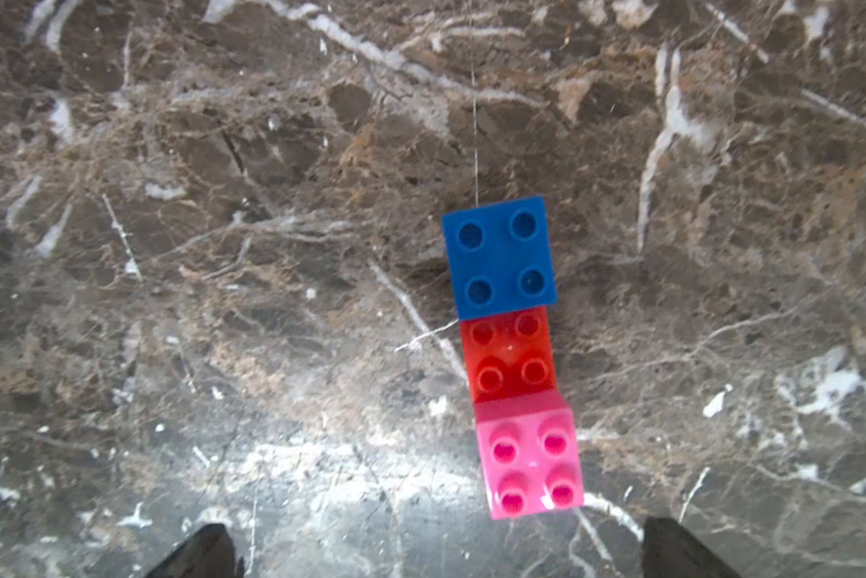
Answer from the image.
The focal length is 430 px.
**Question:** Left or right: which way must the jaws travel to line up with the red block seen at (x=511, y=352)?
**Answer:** right

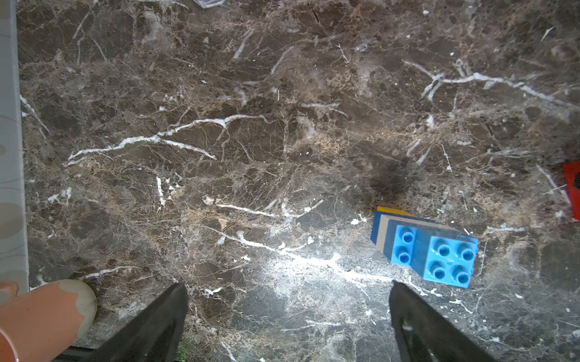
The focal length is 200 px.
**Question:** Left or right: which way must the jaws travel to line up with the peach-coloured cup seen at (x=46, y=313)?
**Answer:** left

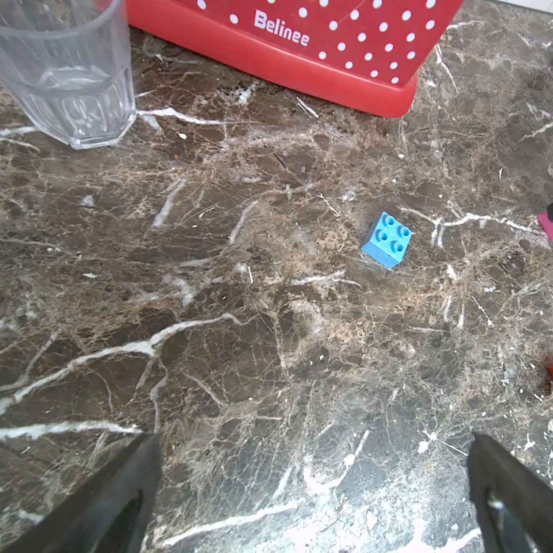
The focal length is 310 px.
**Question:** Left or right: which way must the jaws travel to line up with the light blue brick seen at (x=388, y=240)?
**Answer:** right

